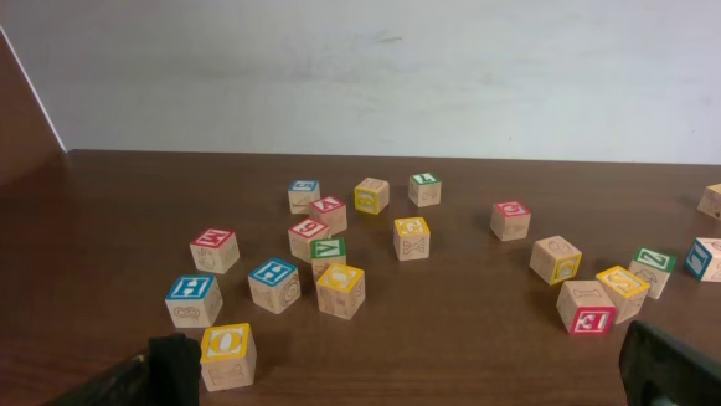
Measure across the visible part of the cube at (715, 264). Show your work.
Physical size ≈ 4.0 cm
Endpoints: (715, 280), (717, 238)
Size in pixels = √((717 − 715)² + (280 − 238)²) = 42 px
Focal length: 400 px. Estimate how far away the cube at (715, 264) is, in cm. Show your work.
Distance = focal length × physical size ÷ size in pixels = 400 × 4.0 ÷ 42 = 38.1 cm
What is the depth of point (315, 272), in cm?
36.1
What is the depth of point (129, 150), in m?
0.643
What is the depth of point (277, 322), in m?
0.329
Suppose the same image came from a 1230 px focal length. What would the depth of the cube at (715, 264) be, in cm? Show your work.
Distance = focal length × physical size ÷ size in pixels = 1230 × 4.0 ÷ 42 = 117.1 cm
